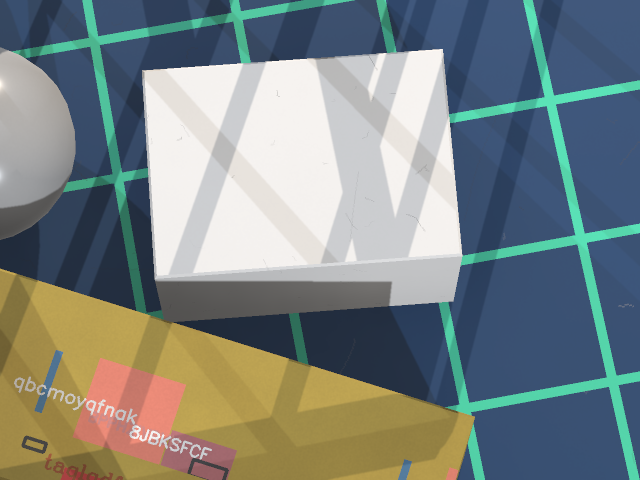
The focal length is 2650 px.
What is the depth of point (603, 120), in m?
0.929
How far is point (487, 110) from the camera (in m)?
0.930
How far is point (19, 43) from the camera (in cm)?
93.6
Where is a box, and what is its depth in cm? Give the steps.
Pixel: (301, 185)
Opposite edges: (150, 196), (454, 174)
Span in pixels = sqrt((454 - 150)^2 + (196 - 174)^2) = 305 px
Actual span ≈ 9.9 cm
Depth = focal length * actual span / span in pixels = 2650 * 9.9 / 305 = 86.0 cm
